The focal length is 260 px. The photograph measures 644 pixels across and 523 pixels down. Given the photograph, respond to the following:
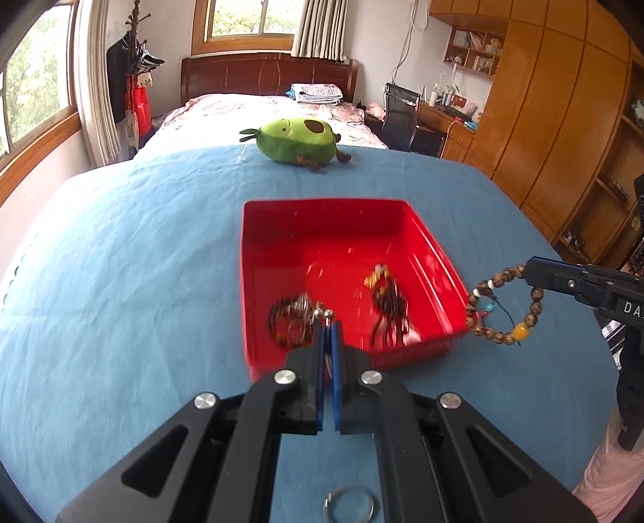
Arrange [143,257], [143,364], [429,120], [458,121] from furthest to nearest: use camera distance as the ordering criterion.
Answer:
[429,120], [458,121], [143,257], [143,364]

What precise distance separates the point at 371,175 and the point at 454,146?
1.968 meters

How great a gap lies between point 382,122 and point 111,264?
259.4 centimetres

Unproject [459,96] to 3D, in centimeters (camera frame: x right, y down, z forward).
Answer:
(161.5, -198.5, 223.9)

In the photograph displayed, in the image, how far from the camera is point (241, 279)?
23.9cm

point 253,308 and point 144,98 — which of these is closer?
point 253,308

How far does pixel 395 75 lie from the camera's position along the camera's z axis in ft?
7.370

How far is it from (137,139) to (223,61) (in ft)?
3.619

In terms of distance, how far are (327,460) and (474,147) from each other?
7.619ft

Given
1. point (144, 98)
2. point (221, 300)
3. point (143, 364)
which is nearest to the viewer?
point (143, 364)

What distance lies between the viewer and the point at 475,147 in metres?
1.720

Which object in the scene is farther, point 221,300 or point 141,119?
point 141,119

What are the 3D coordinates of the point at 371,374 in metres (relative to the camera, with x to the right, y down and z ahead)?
(0.016, 0.037, 0.077)

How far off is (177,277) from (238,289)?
9.0 cm

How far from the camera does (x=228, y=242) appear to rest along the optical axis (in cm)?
35.6

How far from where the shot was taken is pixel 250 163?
0.526 metres

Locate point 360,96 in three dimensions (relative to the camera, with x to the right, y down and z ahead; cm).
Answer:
(41.2, -183.1, 239.1)

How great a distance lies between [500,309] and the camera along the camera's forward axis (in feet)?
1.107

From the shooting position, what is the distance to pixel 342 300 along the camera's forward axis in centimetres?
31.6

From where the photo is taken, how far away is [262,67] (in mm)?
1905

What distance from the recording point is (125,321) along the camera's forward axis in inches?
9.53

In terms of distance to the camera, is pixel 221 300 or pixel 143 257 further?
pixel 143 257

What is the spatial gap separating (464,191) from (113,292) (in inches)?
31.24
